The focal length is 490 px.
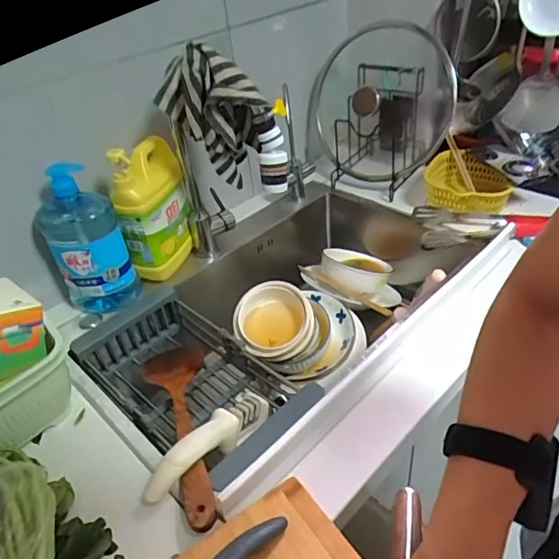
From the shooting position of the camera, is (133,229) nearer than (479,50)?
Yes

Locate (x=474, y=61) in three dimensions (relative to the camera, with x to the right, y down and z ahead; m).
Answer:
(0.375, -0.419, 0.942)

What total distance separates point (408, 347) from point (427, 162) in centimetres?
46.6

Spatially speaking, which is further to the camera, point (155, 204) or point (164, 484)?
point (155, 204)

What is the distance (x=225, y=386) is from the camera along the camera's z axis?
78.7cm

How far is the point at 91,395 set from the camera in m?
0.680

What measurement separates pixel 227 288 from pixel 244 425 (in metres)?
0.350

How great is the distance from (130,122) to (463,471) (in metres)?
0.914

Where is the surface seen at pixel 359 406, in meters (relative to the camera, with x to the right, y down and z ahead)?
(0.101, 0.160, 0.618)

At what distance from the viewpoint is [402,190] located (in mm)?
1012

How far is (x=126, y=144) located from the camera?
107.9 cm

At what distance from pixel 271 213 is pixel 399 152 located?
12.19 inches

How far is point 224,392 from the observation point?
2.558 feet

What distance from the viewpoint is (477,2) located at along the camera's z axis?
882 mm

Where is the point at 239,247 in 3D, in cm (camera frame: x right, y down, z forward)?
(-8.0, -6.4, 97.3)

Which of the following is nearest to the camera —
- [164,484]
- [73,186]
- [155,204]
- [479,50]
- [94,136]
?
[164,484]

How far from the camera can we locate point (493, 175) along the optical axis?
1.007m

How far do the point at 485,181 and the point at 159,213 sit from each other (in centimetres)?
66.3

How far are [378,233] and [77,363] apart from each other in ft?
2.100

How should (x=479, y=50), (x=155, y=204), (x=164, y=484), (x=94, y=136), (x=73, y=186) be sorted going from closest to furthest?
(x=164, y=484), (x=73, y=186), (x=155, y=204), (x=479, y=50), (x=94, y=136)

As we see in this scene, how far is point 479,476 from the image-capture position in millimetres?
333

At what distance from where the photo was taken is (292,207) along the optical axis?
1015 mm

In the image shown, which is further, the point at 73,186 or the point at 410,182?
the point at 410,182
